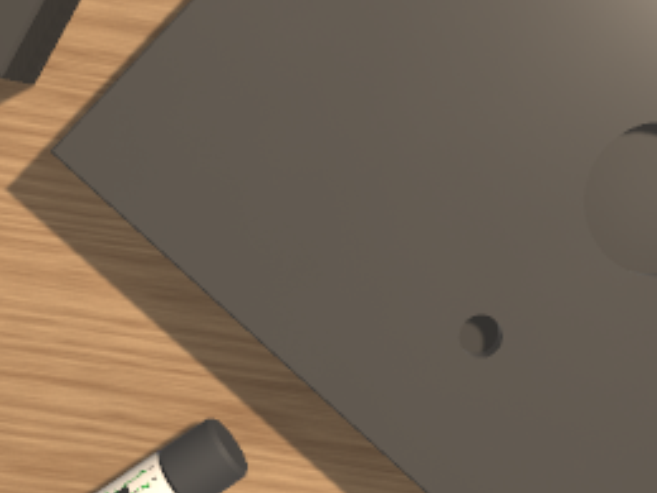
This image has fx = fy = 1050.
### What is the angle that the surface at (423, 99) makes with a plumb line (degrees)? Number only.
90

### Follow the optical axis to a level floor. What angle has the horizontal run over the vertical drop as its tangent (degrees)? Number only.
6

